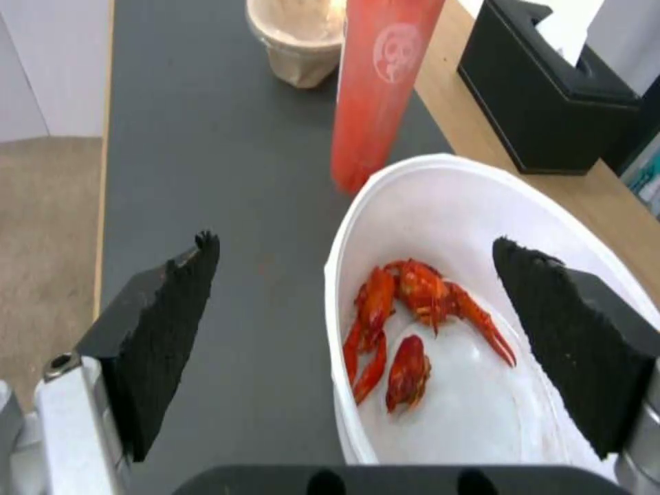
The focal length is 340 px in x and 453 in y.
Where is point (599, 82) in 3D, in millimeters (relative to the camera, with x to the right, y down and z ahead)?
(342, -157, 421)

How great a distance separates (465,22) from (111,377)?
0.801m

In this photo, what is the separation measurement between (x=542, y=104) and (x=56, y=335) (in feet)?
4.050

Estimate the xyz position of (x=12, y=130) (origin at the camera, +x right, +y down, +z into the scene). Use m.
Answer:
(-1.182, -0.321, 1.225)

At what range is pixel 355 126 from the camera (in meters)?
0.308

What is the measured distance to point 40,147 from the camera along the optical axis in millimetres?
1260

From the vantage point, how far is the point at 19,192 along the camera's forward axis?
45.23 inches

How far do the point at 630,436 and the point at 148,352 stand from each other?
11.3cm

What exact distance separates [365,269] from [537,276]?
0.179 meters

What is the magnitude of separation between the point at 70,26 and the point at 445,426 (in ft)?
4.686

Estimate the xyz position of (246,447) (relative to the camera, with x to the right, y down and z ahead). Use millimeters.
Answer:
(-56, 101, 220)

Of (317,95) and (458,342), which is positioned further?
(317,95)

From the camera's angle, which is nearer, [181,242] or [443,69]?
[181,242]

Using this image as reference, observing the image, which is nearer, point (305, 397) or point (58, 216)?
point (305, 397)

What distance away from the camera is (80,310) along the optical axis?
1.002 meters

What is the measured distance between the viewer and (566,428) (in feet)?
0.808

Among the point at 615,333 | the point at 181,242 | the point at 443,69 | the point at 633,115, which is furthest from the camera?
the point at 443,69

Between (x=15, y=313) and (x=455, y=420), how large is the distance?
122.8 centimetres

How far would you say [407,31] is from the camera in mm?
251

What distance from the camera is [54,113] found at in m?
1.245

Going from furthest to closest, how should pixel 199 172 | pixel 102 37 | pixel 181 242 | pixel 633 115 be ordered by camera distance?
pixel 102 37, pixel 633 115, pixel 199 172, pixel 181 242

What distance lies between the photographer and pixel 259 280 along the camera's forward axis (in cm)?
28.4

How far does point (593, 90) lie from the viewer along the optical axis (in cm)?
40.6
